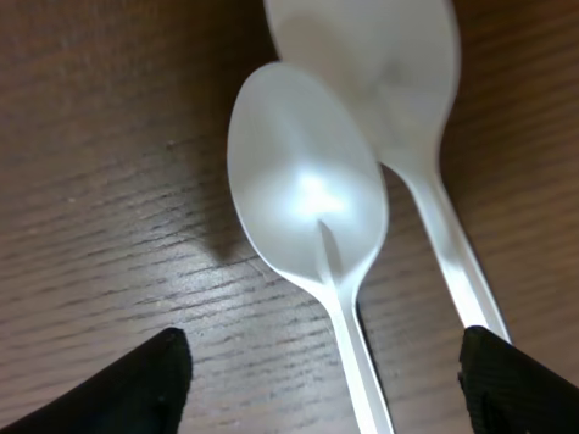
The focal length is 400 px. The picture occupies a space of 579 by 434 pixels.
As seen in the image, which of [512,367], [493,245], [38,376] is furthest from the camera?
[38,376]

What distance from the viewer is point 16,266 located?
12.0cm

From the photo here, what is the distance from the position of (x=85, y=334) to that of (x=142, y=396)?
6.0 centimetres

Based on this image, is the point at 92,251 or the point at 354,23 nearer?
the point at 354,23

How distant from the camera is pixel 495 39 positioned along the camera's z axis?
0.306 ft

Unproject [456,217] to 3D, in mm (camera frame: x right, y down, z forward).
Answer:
(48, 0, 110)

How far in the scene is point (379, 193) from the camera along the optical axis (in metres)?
0.099

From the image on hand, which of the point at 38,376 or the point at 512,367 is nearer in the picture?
the point at 512,367

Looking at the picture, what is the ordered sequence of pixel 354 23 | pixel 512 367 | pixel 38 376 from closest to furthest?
pixel 512 367
pixel 354 23
pixel 38 376

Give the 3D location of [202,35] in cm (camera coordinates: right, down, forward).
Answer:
(-2.1, -4.3, 9.6)

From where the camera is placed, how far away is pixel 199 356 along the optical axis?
13.1 cm

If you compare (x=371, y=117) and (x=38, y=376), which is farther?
(x=38, y=376)

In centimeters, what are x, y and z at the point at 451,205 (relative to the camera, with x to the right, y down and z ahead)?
(4.6, -0.3, 10.9)

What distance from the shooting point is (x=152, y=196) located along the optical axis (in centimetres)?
11.1

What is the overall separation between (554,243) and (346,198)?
0.067m

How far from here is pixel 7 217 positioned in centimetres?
11.5

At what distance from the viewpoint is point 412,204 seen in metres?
0.110

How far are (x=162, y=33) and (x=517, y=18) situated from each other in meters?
0.086

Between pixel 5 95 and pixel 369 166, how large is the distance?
92 millimetres

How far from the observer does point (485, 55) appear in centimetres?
9.5

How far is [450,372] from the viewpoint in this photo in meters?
0.131

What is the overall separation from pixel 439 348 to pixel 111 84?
12.4 cm
